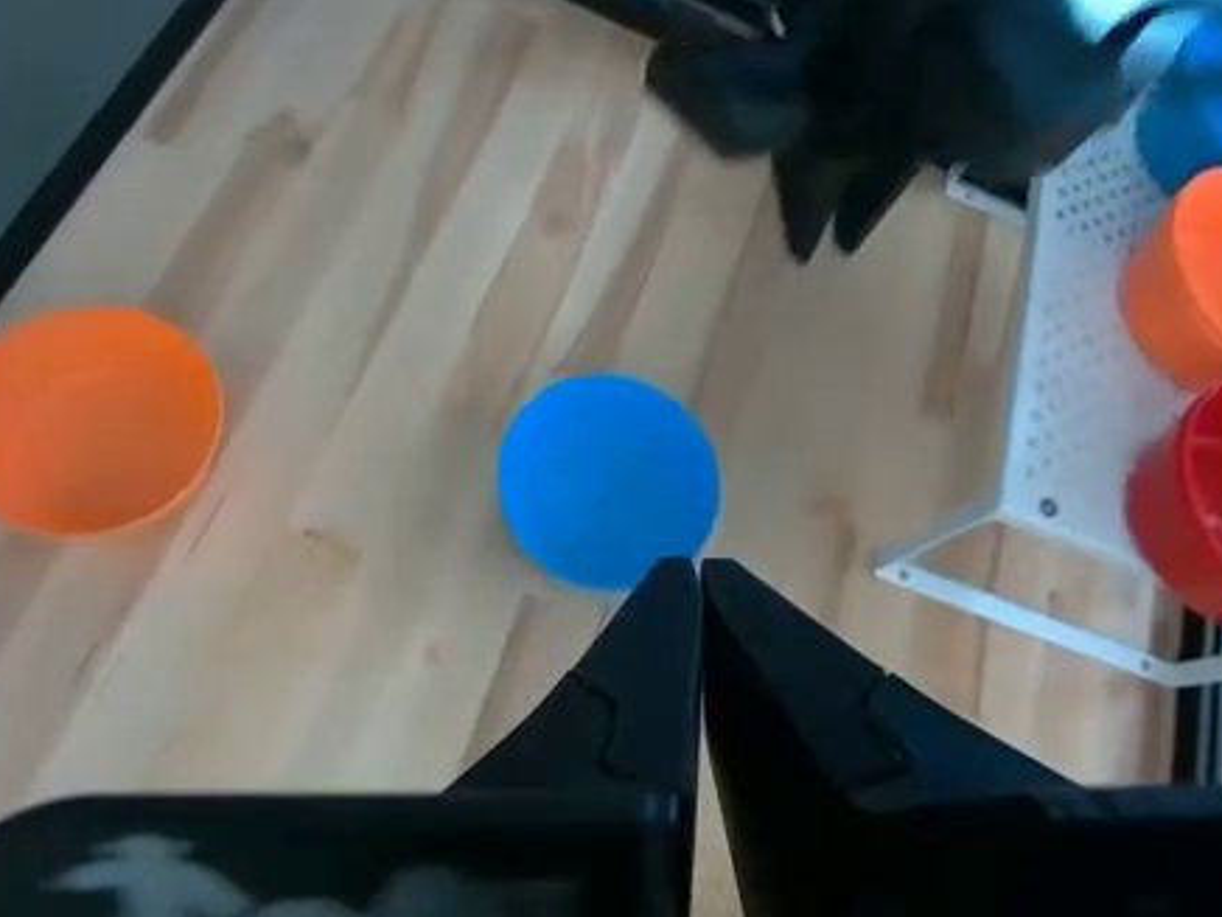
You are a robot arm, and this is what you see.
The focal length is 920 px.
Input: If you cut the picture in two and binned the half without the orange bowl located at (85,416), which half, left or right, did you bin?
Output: right
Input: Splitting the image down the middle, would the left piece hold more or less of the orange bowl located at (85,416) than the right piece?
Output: more
